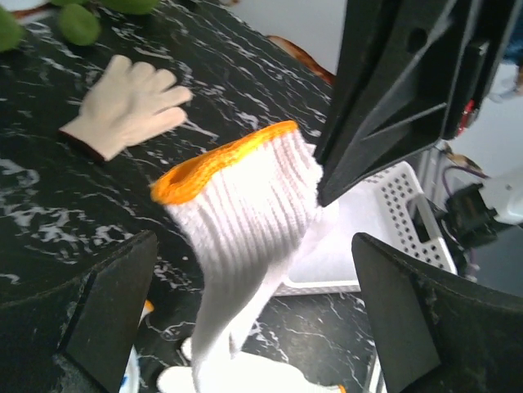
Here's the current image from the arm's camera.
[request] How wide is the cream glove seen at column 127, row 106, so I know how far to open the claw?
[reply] Probably around 12.4 cm.
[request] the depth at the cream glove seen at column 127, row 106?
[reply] Somewhere near 47.4 cm.
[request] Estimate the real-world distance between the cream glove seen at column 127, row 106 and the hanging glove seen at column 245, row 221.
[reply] Roughly 40.9 cm in a straight line.
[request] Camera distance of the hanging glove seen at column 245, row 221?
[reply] About 14.2 cm from the camera.
